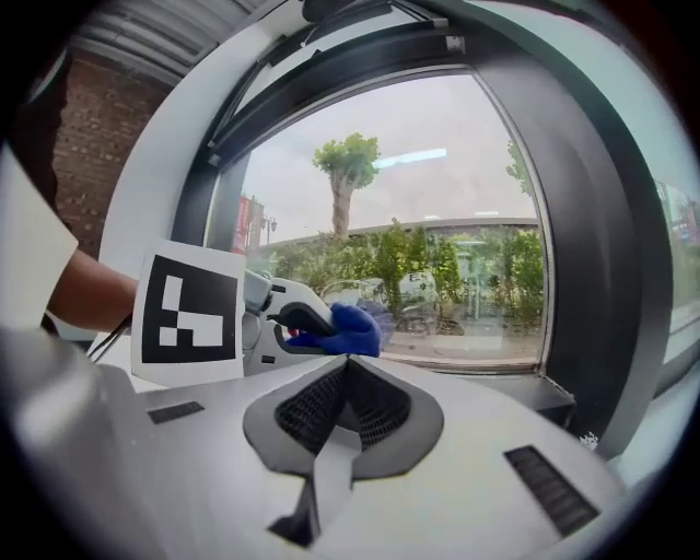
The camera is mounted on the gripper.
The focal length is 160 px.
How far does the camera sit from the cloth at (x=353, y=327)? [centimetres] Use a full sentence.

The estimated depth of the cloth at (x=353, y=327) from the camera is 16.2 cm.

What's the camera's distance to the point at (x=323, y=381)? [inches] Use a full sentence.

The point at (x=323, y=381) sits 3.0 in from the camera.

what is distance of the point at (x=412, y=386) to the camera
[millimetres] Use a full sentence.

From the viewpoint of this photo, the point at (x=412, y=386) is 65 mm away.

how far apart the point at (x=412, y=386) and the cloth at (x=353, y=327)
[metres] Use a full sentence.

As the crow flies, the point at (x=412, y=386) to the cloth at (x=353, y=327) is 0.101 m.

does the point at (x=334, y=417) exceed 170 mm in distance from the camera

No.

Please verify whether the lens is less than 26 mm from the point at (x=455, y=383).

No.

